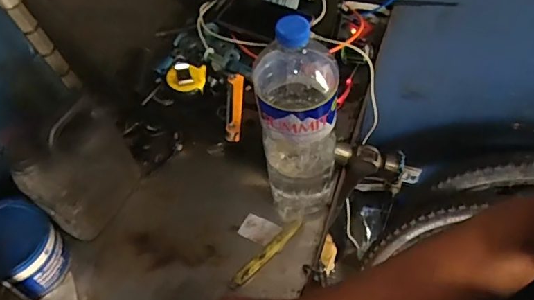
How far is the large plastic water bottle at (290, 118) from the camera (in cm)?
53.7
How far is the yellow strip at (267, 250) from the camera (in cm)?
61.6
